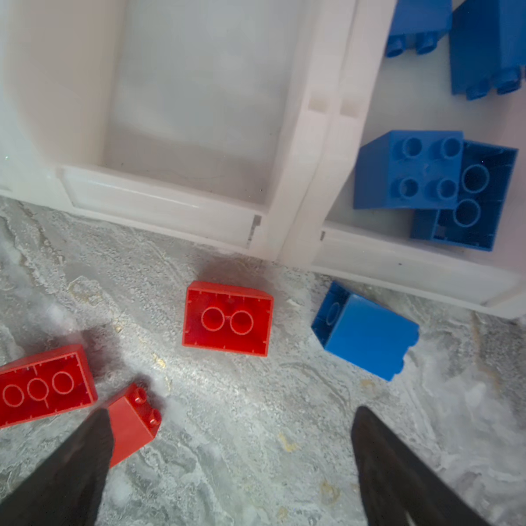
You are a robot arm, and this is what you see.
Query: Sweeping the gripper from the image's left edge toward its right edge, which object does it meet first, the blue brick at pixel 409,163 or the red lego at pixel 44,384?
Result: the red lego
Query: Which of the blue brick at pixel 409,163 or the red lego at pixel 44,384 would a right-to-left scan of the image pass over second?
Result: the red lego
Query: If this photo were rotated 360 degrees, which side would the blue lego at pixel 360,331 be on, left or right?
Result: right
